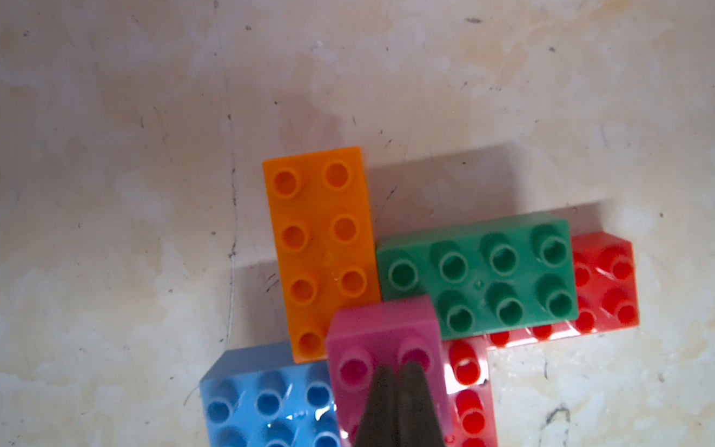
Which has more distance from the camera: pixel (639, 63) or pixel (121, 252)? Pixel (121, 252).
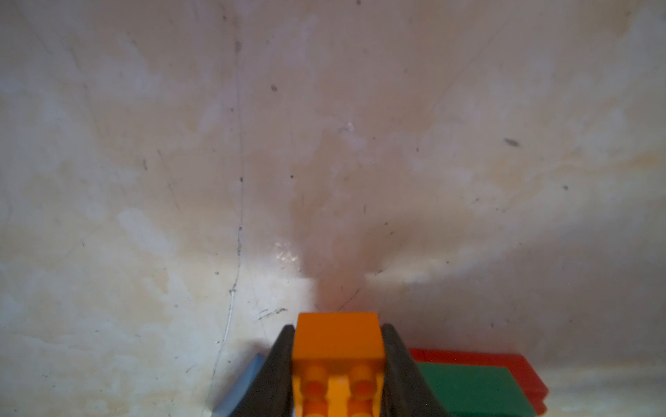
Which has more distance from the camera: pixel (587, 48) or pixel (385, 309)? Pixel (385, 309).
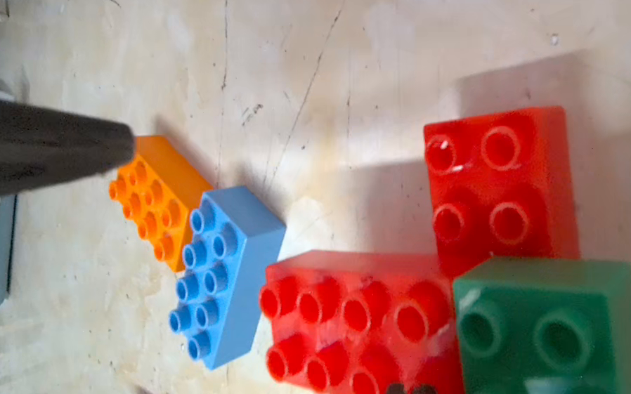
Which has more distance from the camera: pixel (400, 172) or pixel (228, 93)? Pixel (228, 93).
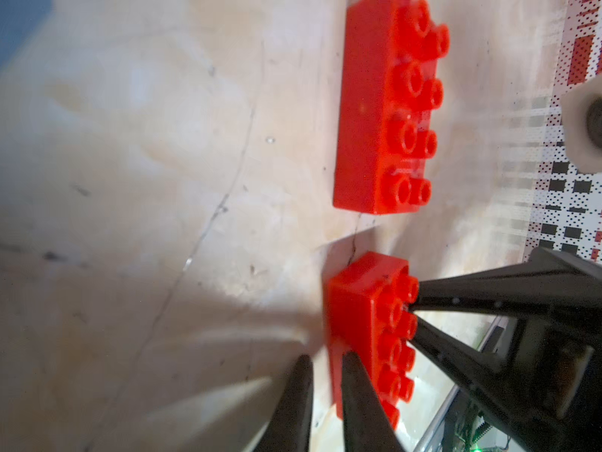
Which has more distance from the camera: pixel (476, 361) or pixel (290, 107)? Pixel (476, 361).
